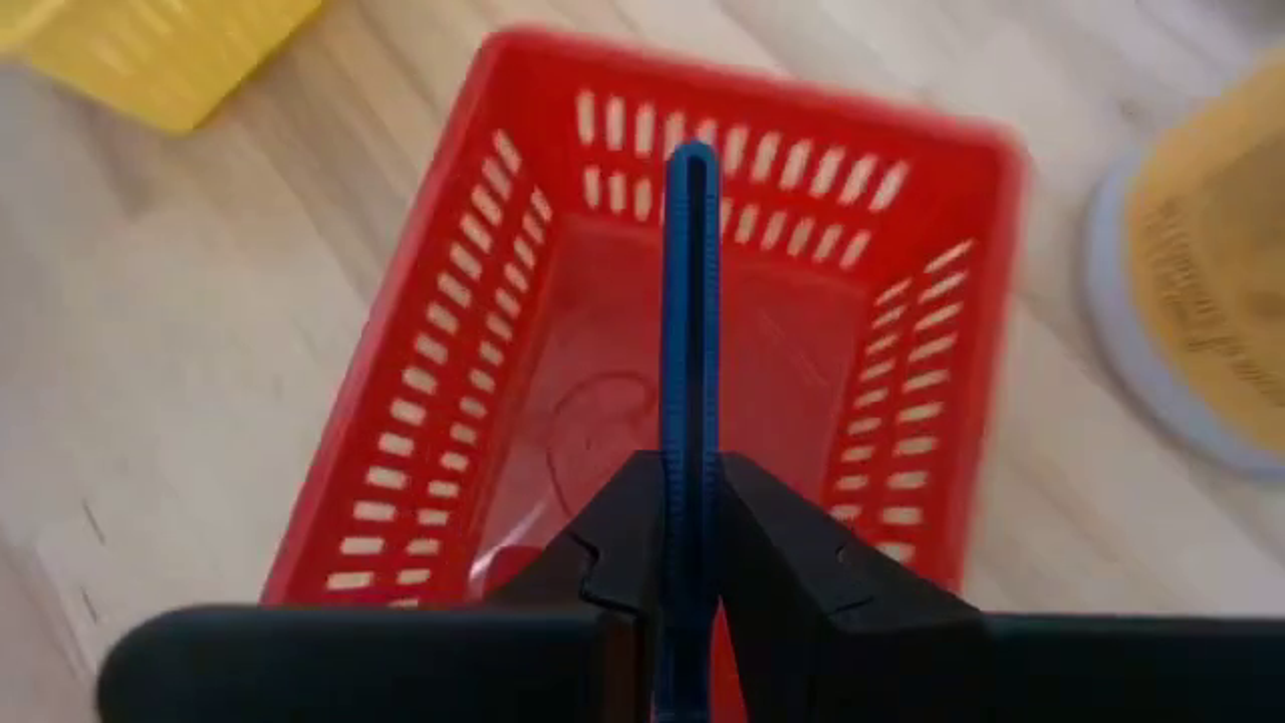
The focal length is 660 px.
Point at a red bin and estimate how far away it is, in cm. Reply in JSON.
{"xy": [420, 420], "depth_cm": 14.9}
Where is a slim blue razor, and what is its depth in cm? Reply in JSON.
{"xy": [691, 320], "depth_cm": 11.3}
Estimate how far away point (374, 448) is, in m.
0.127
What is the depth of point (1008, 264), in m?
0.119
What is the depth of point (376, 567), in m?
0.135
